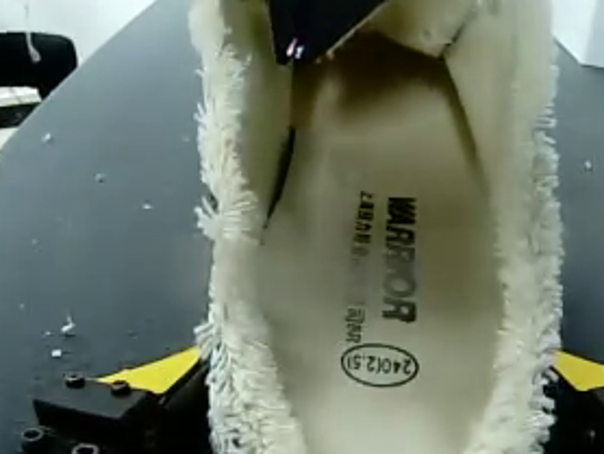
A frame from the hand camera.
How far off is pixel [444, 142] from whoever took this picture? around 12.8 centimetres
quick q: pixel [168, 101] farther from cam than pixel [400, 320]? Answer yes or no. yes
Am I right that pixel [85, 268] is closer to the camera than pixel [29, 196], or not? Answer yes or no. yes
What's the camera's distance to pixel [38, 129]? around 23.7 centimetres
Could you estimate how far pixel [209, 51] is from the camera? around 9.6 centimetres
